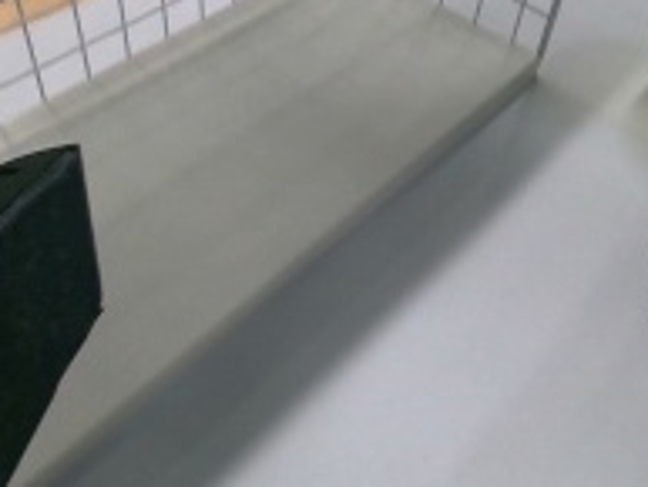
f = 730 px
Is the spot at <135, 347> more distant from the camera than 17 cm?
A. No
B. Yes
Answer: B
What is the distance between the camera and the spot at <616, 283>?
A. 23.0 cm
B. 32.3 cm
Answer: B
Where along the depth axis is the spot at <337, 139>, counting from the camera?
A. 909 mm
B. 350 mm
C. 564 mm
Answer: B
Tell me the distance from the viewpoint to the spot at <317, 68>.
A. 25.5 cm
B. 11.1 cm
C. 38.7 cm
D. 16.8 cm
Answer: C
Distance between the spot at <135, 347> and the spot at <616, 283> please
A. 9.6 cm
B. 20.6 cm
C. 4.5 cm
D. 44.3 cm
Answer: B
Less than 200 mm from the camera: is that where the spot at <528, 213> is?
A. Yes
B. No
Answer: B
